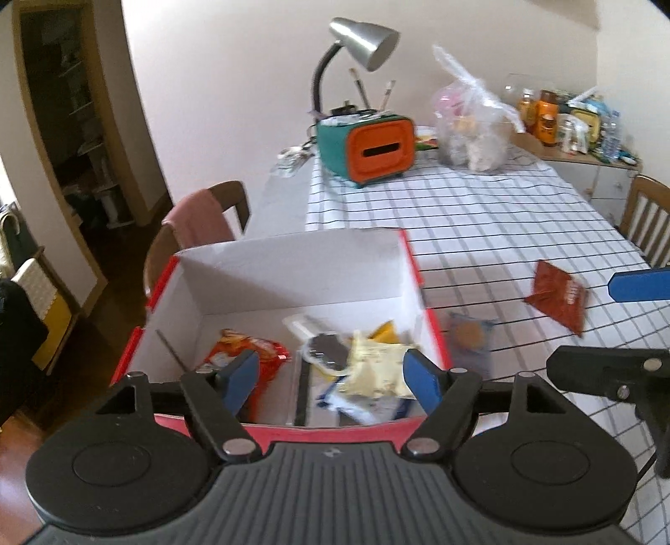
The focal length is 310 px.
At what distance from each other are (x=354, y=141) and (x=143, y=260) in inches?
78.84

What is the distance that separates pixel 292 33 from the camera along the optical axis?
772mm

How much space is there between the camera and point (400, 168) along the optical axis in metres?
0.69

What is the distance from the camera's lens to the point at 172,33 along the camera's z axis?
2.339 ft

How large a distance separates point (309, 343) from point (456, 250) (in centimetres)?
29.3

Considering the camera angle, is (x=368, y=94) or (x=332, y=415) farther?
(x=368, y=94)

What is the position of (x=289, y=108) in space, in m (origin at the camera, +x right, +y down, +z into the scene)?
(-0.143, -0.573, 0.939)

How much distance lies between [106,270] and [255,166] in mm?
1765

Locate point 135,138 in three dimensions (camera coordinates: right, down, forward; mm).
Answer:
(-1699, -1216, 2133)

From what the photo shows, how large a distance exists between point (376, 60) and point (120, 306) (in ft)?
6.15

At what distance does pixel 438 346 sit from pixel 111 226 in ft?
10.91

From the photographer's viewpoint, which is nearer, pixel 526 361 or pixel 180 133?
pixel 526 361

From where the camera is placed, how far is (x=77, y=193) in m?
2.32

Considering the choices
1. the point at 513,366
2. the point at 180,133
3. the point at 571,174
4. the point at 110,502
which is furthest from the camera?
the point at 180,133

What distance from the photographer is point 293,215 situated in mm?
617

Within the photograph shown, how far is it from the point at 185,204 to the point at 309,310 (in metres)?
0.43

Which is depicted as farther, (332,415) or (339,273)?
(339,273)

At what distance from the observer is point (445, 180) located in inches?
26.48

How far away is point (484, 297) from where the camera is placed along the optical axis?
39.7 cm

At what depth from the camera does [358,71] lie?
2.874ft

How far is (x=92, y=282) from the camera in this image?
1.67 meters

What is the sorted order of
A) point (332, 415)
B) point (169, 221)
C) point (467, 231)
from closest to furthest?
1. point (332, 415)
2. point (467, 231)
3. point (169, 221)

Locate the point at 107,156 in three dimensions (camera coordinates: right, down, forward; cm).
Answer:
(-204.3, -112.0, 215.2)
